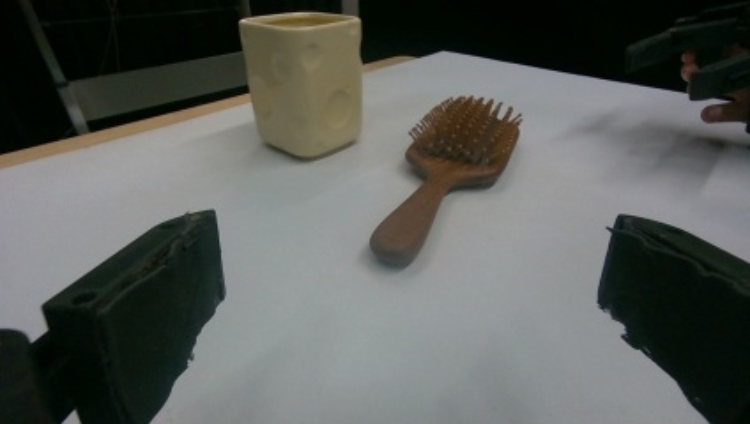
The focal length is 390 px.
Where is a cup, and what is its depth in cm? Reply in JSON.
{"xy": [301, 45], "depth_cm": 28.8}
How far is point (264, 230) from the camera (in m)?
0.26
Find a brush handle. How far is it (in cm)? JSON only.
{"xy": [398, 234], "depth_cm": 22.9}
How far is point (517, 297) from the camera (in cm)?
21.1
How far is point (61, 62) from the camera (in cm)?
139.0
